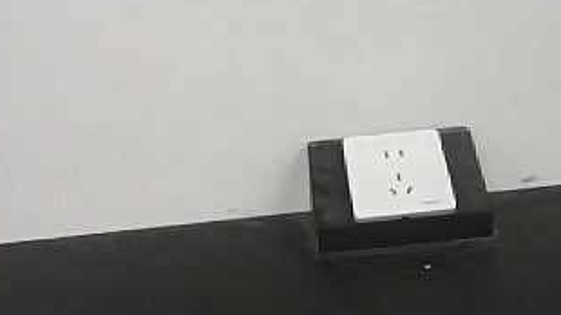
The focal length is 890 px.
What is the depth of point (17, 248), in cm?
79.7
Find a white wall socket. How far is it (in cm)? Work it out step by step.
Position in the image: (395, 171)
Opposite edges: (348, 180), (447, 170)
Size in the image = √((447 - 348)² + (180 - 170)²) = 100 px
Physical size ≈ 8.5 cm
Depth = focal length × physical size / size in the image = 890 × 8.5 / 100 = 75.7 cm
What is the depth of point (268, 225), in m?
0.80
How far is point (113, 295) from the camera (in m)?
0.70
